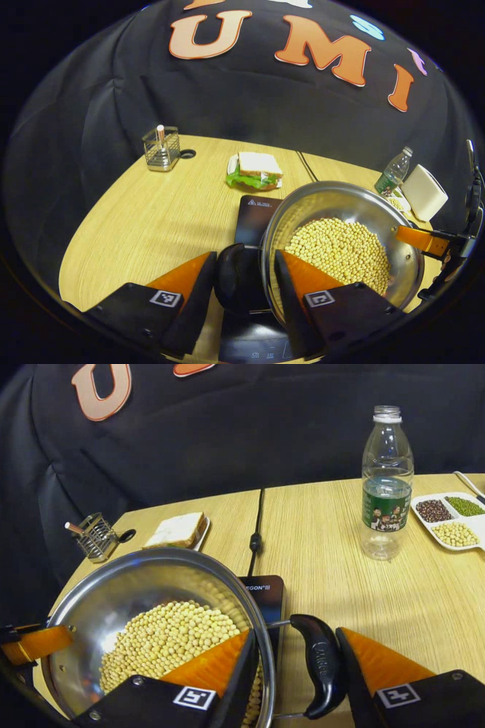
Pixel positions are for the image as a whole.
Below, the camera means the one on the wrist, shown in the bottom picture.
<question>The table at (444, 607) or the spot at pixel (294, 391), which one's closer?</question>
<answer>The table at (444, 607)</answer>
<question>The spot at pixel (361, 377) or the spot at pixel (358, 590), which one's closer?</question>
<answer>The spot at pixel (358, 590)</answer>
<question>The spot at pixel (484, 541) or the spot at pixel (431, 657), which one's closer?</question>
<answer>The spot at pixel (431, 657)</answer>
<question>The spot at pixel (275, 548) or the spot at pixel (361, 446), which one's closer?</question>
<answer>The spot at pixel (275, 548)</answer>
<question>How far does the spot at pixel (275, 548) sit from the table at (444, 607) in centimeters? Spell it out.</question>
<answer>Twenty-six centimetres</answer>
